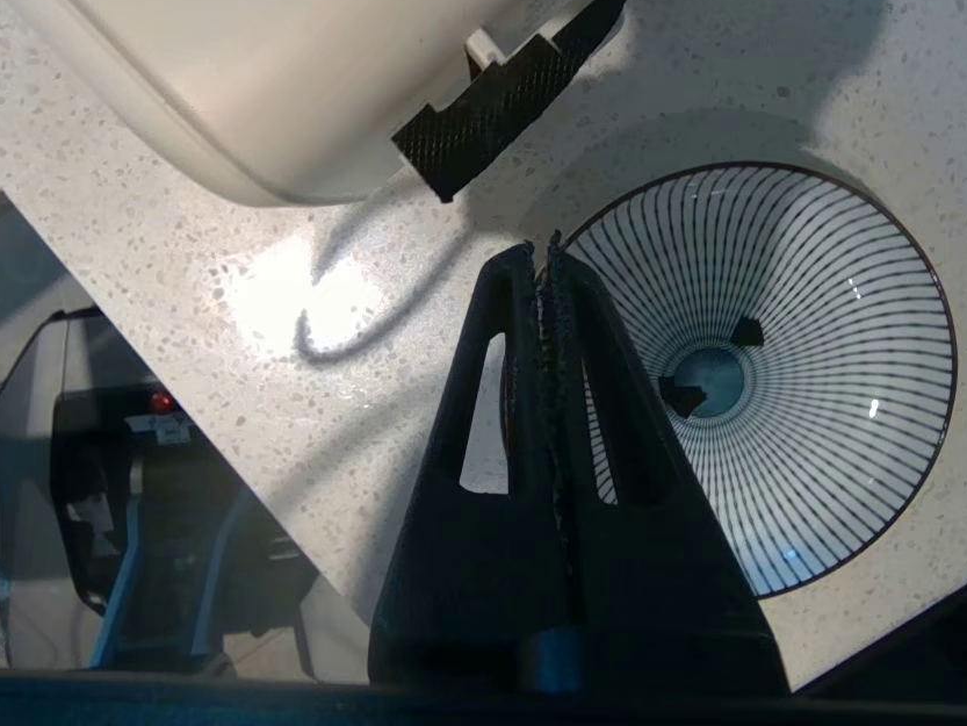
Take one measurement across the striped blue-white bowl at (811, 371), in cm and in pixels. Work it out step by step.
Physical size ≈ 16.8 cm
Endpoints: (699, 168), (892, 519)
Size in pixels = √((892 − 699)² + (519 − 168)²) = 401 px
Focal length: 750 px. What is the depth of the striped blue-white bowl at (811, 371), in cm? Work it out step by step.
Depth = focal length × physical size / size in pixels = 750 × 16.8 / 401 = 31.4 cm
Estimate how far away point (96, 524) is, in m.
1.001
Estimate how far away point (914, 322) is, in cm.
30.2
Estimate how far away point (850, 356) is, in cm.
31.6
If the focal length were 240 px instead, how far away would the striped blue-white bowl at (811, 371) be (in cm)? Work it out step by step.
Depth = focal length × physical size / size in pixels = 240 × 16.8 / 401 = 10.1 cm
